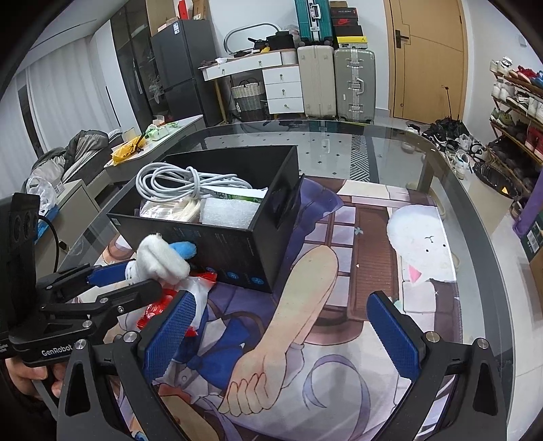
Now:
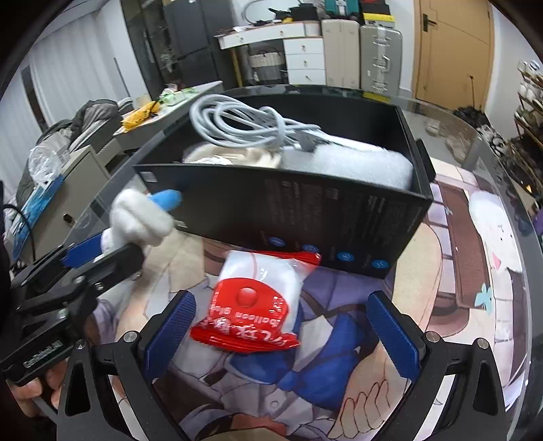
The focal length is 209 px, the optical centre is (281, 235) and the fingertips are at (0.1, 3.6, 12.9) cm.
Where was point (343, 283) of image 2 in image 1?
[238, 296]
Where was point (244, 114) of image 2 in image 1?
[176, 174]
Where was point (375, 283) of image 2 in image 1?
[264, 296]
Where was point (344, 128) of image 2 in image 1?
[255, 171]
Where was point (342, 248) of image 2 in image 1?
[227, 269]
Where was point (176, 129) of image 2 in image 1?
[132, 187]
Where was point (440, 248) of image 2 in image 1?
[337, 266]
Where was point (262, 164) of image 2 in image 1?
[185, 210]
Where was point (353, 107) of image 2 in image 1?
[262, 153]
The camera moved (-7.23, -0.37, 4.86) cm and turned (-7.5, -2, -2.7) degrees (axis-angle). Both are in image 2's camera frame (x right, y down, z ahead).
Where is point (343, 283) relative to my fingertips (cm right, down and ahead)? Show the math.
Same point in image 1: (238, 296)
Lens distortion: small
Corrected for the turn = (238, 296) rotated by (7.5, 2, 2.7) degrees = (245, 265)
Shift in x = 245 - 343 = -98 px
Pixels from centre = 245 - 281 = -36 px
Depth = (focal length * move right - pixels from centre * move ahead) / shift = (209 * (-7.23) - (-36) * 4.86) / (-98) = (-1511.07 - (-174.96)) / (-98) = -1336.11 / (-98) = 13.6 cm
Right of the camera: about 4.2 cm
Down from the camera: about 3.4 cm
Offset = (right, down, depth) - fingertips = (4.2, 3.4, 13.6) - (0.1, 3.6, 12.9) = (4.1, -0.2, 0.7) cm
Between the fingers? maybe
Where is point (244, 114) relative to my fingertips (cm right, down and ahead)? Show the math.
Same point in image 1: (176, 174)
Lens distortion: too large to triangulate
Depth by eye: about 13.0 cm
Right of the camera: about -2.7 cm
Down from the camera: about -8.6 cm
Offset = (right, down, depth) - fingertips = (-2.7, -8.6, 13.0) - (0.1, 3.6, 12.9) = (-2.8, -12.2, 0.1) cm
Between the fingers? no
